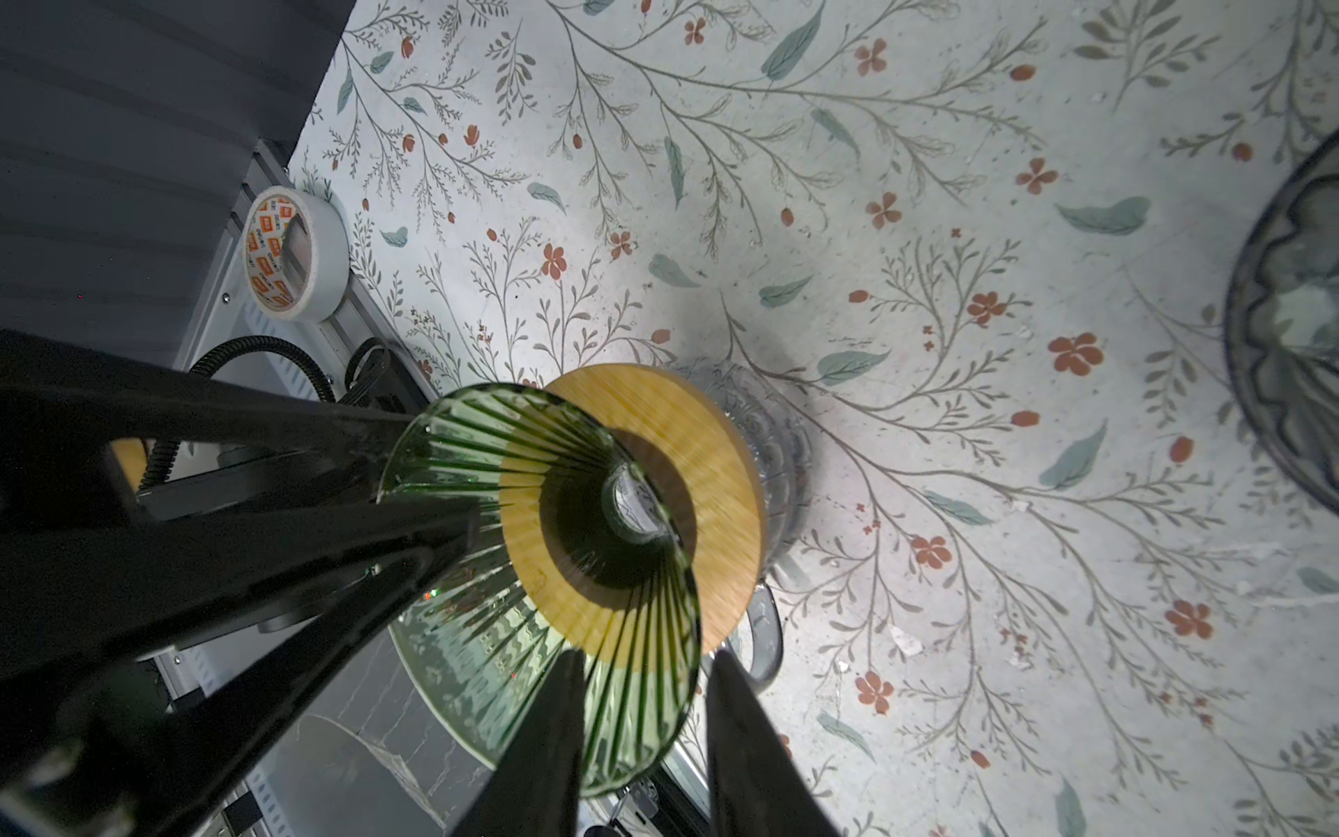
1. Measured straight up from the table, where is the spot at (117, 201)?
Relative to the table, the height of the spot at (117, 201) is 6.7cm.
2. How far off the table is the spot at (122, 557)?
Relative to the table, the height of the spot at (122, 557) is 21.6cm.
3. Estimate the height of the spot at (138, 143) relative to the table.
Measured up from the table, the spot at (138, 143) is at 6.4cm.
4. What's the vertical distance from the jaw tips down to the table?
To bring its tips level with the table, the hand must descend 16.4cm.
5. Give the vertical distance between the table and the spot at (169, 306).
Relative to the table, the height of the spot at (169, 306) is 1.6cm.
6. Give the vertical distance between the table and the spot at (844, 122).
Measured up from the table, the spot at (844, 122) is at 0.0cm.
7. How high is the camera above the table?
The lens's height over the table is 24.4cm.
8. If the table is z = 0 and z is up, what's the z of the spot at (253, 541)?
Measured up from the table, the spot at (253, 541) is at 20.2cm.
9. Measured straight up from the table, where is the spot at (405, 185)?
Measured up from the table, the spot at (405, 185) is at 0.0cm.
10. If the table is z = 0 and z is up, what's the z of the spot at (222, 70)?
Measured up from the table, the spot at (222, 70) is at 3.2cm.
